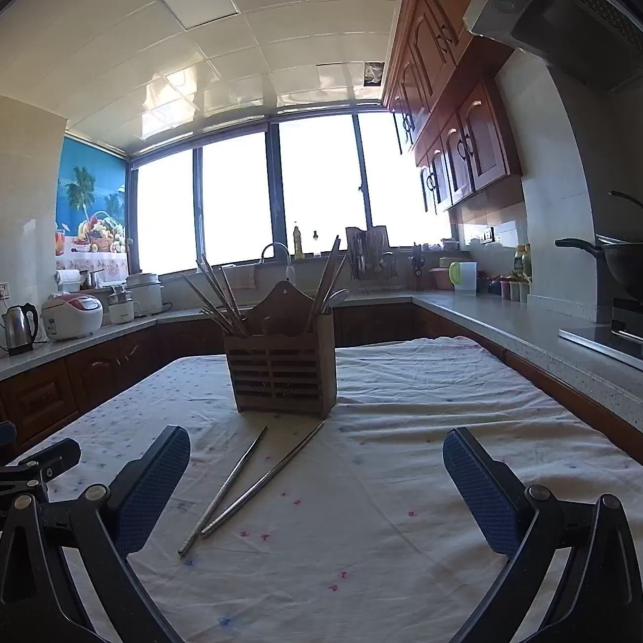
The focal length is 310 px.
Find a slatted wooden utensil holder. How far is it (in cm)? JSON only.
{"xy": [282, 367], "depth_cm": 40.5}
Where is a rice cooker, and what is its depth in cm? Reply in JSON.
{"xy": [70, 315], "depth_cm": 106.0}
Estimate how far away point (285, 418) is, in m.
0.407
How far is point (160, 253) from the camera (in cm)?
228.1
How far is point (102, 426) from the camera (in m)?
0.388
